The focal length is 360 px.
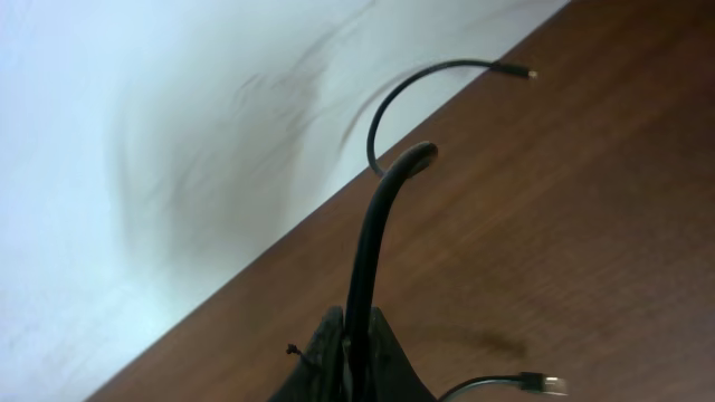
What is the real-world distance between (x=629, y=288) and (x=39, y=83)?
451 millimetres

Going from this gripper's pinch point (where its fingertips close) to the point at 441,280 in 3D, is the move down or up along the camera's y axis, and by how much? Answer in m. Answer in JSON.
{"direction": "down", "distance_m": 0.051}

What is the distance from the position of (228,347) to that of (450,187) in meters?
0.38

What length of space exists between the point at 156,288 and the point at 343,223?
253 mm

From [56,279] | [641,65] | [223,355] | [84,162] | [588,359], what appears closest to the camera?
[84,162]

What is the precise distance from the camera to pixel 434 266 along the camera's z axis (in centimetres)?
39.0

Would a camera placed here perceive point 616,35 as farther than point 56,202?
Yes

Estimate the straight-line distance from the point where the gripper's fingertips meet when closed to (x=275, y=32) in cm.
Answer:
22.7

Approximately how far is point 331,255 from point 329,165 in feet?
0.38

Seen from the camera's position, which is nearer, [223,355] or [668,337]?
[668,337]

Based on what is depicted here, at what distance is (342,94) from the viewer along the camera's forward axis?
335 mm

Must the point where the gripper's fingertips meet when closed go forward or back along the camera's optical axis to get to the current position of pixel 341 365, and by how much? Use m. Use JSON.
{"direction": "back", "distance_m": 0.029}

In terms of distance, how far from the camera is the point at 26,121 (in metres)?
0.23

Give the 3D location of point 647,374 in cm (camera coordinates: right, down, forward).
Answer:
(23.4, 14.0, 28.7)

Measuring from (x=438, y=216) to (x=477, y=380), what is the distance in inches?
6.54

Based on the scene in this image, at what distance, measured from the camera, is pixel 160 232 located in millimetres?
372

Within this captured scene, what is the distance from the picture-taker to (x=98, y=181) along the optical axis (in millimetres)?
287

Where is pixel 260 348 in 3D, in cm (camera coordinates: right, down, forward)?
(-12.6, 20.0, 48.4)

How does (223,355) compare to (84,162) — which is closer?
(84,162)

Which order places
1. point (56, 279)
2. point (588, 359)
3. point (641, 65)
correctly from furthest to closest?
point (56, 279) → point (641, 65) → point (588, 359)

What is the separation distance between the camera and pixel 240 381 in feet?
1.61

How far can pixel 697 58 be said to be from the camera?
12.28 inches

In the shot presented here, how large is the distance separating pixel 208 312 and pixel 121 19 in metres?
0.45

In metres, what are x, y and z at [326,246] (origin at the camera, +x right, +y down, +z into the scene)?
(-0.036, 0.060, 0.464)

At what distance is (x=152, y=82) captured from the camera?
0.24 meters

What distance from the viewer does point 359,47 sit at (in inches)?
11.77

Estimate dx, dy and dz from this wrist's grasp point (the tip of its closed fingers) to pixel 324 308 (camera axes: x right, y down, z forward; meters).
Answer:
(-0.037, 0.100, 0.353)
